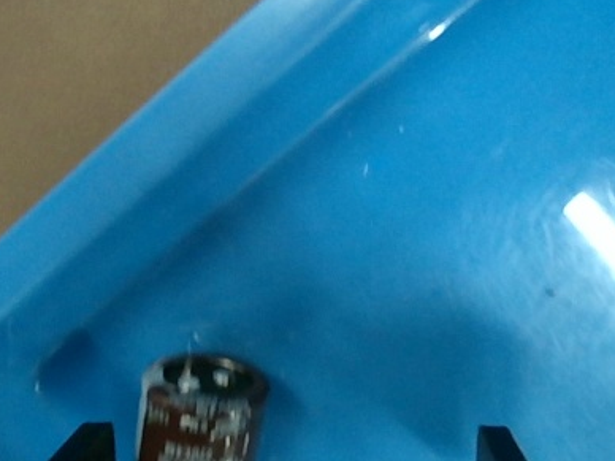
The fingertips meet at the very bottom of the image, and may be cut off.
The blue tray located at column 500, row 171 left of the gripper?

no

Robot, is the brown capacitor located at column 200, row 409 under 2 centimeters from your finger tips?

no

